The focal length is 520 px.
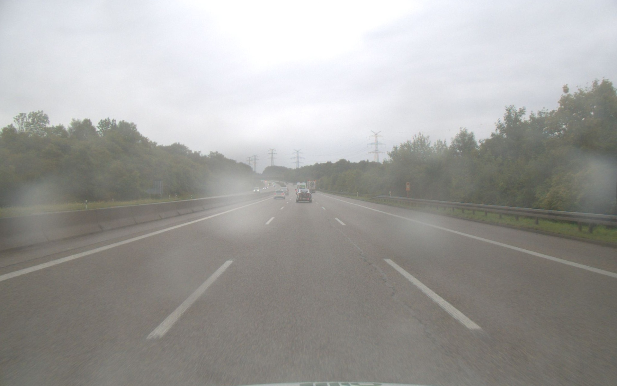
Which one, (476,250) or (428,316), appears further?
(476,250)

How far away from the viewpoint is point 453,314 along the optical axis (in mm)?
6546

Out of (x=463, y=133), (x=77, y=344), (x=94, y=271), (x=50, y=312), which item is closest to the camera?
(x=77, y=344)

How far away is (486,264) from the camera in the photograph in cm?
1092

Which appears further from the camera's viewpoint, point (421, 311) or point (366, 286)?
point (366, 286)

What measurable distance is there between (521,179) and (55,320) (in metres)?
28.6

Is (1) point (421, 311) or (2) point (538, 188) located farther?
(2) point (538, 188)

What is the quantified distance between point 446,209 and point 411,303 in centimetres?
2929

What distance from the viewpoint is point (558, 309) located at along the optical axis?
687 centimetres

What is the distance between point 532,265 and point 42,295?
30.3 feet

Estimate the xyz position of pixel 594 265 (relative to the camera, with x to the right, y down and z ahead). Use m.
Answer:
(5.87, 1.51, 10.86)

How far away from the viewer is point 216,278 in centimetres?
920

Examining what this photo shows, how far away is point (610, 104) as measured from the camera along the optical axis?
26.5 m

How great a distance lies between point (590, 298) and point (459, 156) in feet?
141

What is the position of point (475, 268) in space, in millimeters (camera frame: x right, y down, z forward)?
(3284, 1516, 10494)

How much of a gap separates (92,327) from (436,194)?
169 feet

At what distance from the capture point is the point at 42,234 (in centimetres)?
1458

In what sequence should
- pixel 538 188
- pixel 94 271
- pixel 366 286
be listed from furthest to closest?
pixel 538 188
pixel 94 271
pixel 366 286

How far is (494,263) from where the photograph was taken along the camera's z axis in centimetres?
1117

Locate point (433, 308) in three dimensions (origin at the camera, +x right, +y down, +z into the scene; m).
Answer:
(1.58, 1.51, 6.89)

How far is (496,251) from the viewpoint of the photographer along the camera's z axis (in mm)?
13380

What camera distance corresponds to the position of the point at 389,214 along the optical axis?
3443cm

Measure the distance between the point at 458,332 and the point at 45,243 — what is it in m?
12.6
